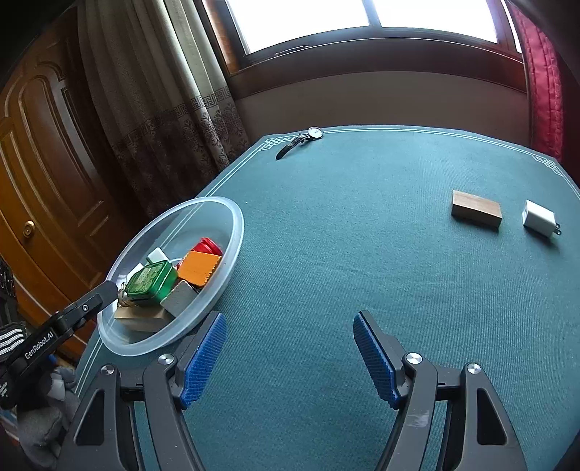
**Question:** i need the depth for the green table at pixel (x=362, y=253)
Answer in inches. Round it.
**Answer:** Somewhere near 7 in.

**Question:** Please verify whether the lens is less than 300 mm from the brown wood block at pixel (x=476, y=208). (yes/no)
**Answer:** yes

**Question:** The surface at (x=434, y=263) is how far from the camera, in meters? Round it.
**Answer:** About 0.16 m.

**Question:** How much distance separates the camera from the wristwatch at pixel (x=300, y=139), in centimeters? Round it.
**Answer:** Depth: 38 cm.

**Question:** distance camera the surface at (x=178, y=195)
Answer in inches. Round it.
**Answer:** The camera is 33 in from the surface at (x=178, y=195).

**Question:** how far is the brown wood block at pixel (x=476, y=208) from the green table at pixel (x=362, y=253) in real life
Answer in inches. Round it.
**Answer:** About 5 in apart.

